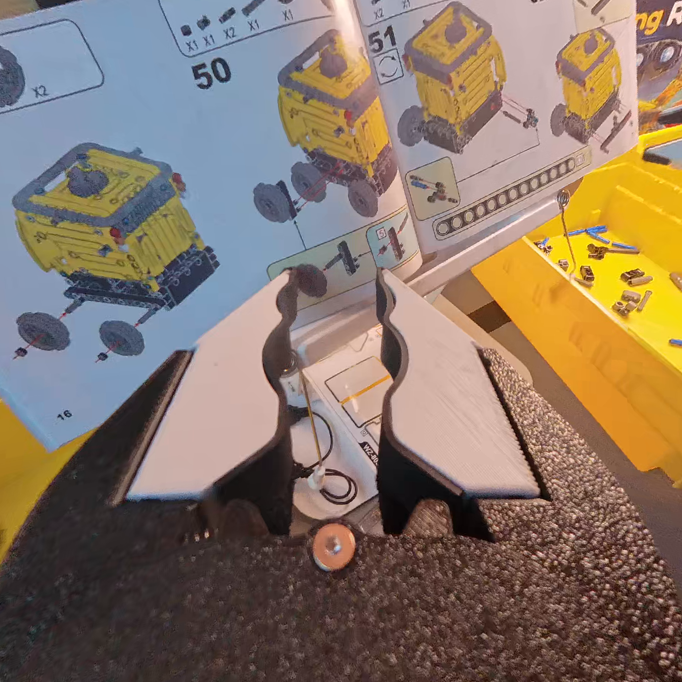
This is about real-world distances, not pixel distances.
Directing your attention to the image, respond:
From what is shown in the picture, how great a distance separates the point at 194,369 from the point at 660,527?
309 mm

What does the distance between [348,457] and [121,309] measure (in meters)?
0.207

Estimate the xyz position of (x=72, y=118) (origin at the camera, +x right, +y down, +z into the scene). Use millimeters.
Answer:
(-83, -69, 109)

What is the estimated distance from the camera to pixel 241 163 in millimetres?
125

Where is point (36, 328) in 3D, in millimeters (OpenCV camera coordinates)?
(-103, -5, 125)

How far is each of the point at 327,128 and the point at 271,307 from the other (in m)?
0.073

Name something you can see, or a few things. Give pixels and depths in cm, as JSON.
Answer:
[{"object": "open instruction booklet", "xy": [171, 178], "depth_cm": 12.2}, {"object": "yellow compartment tray", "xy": [608, 378], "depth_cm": 25.8}, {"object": "pale stand", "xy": [489, 233], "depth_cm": 19.6}, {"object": "white sticker sheet", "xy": [361, 378], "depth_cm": 32.2}]

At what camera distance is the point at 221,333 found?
101 mm

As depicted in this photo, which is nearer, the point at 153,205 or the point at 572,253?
the point at 153,205

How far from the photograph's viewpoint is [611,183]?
40.7 cm

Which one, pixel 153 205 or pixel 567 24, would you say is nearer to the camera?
pixel 153 205

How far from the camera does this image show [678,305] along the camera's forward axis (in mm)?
354

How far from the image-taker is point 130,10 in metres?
0.105

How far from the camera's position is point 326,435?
0.307 metres

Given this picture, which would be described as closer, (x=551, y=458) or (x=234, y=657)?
(x=234, y=657)

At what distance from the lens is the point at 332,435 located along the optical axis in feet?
0.990

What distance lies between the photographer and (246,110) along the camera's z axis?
0.120 meters

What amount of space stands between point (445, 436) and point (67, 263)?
5.08 inches
